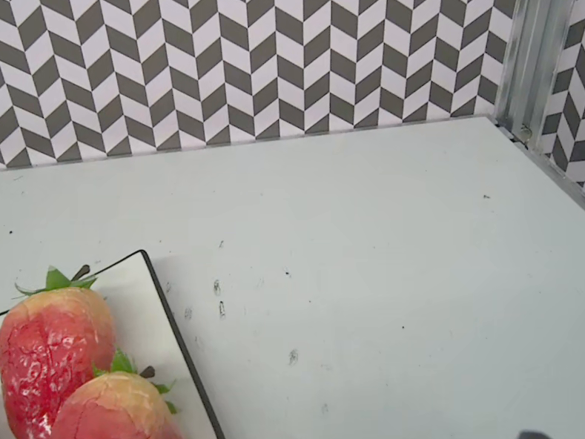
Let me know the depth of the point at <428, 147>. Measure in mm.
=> 428 millimeters
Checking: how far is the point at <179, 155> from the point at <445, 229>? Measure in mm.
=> 221 millimeters
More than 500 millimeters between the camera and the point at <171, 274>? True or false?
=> false
